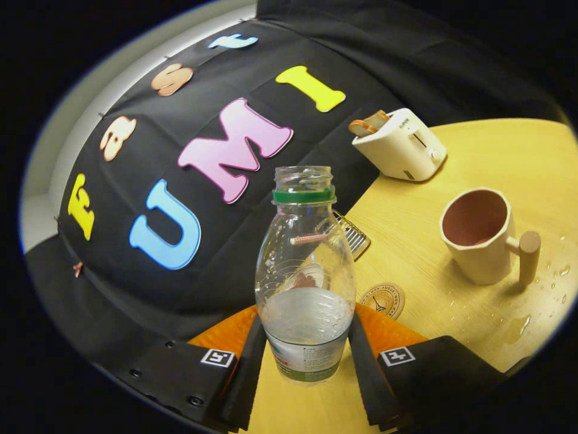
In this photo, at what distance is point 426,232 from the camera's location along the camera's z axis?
290 mm

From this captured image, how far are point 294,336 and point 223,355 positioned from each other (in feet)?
0.140

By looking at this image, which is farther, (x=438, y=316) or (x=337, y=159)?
(x=337, y=159)

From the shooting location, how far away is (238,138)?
2.076 ft

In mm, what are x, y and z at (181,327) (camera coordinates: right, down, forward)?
(-537, 588, 692)

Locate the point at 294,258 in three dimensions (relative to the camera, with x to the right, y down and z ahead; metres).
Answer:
(0.002, 0.022, 0.090)

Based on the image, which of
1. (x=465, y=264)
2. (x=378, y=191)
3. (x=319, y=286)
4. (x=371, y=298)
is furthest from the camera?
(x=378, y=191)

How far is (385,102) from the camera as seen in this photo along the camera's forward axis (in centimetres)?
66.7

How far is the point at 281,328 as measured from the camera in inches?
3.64

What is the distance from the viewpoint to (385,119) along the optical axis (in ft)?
1.245

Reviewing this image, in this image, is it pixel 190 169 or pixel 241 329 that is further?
pixel 190 169

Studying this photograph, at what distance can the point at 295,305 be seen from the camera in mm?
90

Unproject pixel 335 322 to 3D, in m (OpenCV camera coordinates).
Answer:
(0.024, 0.065, 0.090)

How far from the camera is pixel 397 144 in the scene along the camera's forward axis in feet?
1.094

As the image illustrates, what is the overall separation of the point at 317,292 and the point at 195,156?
0.707 metres

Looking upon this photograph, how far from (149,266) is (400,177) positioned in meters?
0.970

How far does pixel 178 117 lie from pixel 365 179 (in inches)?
31.53

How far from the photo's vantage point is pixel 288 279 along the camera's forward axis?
0.295ft

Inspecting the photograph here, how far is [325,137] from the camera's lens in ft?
2.162

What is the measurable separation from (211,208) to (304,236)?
628mm

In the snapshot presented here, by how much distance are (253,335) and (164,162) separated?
2.521 feet

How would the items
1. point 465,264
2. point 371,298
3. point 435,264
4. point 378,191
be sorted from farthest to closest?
point 378,191 → point 371,298 → point 435,264 → point 465,264

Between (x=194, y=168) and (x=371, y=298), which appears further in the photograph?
(x=194, y=168)
